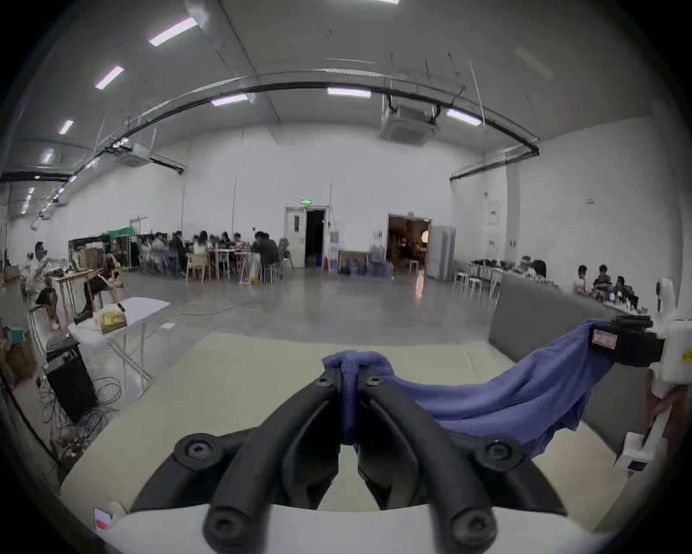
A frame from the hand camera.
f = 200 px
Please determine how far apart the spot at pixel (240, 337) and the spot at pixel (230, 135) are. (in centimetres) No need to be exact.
I'd say 830 centimetres.
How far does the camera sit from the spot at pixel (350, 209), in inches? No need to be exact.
Roughly 265 inches.
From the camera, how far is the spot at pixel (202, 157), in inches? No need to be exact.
About 230 inches from the camera.
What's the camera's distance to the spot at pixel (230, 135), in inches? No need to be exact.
It's 228 inches away.
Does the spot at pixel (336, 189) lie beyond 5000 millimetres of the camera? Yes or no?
Yes.
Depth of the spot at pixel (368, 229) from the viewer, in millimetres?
Estimated at 6886 millimetres.
